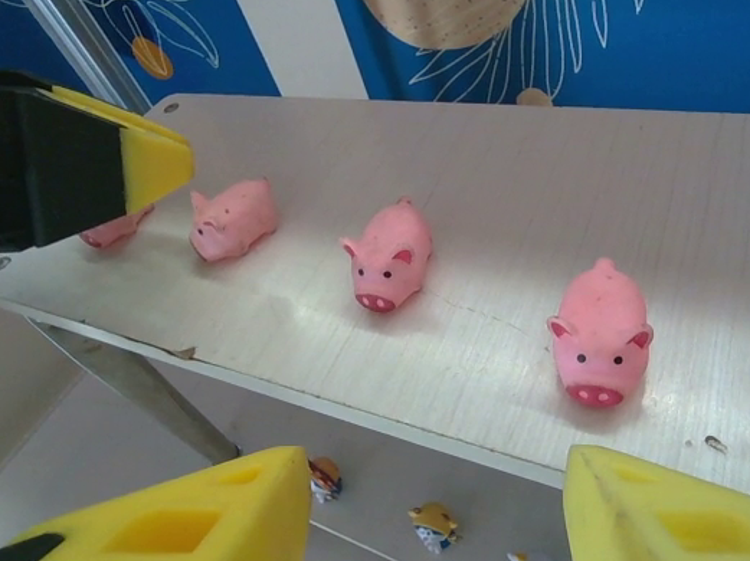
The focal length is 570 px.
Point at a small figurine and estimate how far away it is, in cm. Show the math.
Pixel: (392, 253)
Edges: (354, 284), (427, 231)
Apparent span = √((427 − 354)² + (284 − 231)²) = 90 px
Actual span ≈ 3.8 cm
Distance from the camera = focal length × actual span ÷ apparent span = 570 × 3.8 ÷ 90 = 24.1 cm
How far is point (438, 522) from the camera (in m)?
0.418
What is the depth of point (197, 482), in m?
0.077
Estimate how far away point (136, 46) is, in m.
0.718
